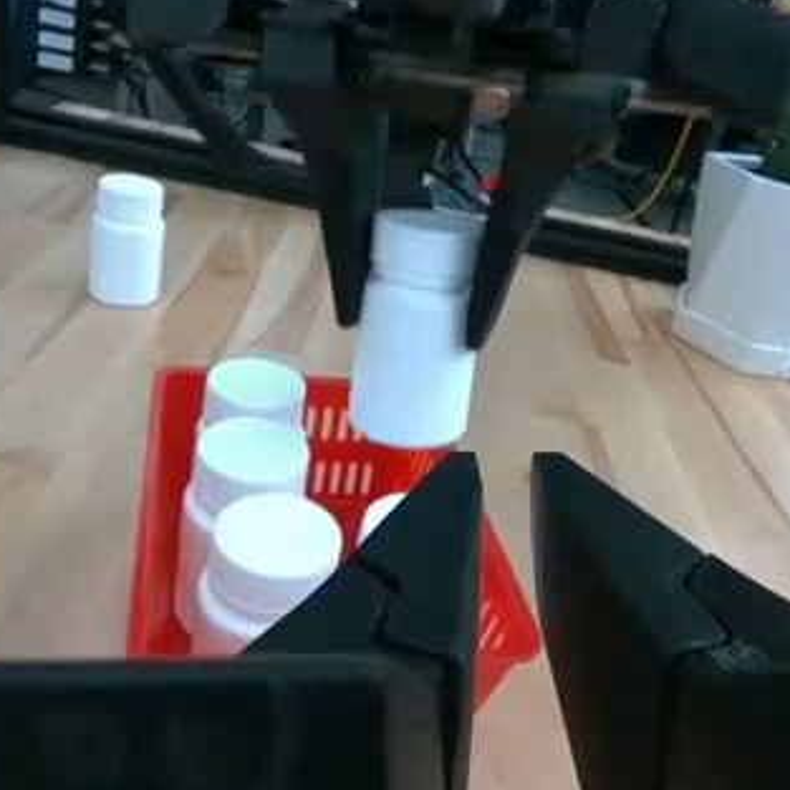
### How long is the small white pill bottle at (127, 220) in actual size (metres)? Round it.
about 0.08 metres

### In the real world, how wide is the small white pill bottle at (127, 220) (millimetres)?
about 39 millimetres

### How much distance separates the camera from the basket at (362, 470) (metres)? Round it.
about 0.36 metres

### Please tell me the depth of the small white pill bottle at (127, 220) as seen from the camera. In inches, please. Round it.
about 19 inches

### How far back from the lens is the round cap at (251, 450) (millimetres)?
about 264 millimetres

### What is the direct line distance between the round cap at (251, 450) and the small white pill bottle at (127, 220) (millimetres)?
about 267 millimetres

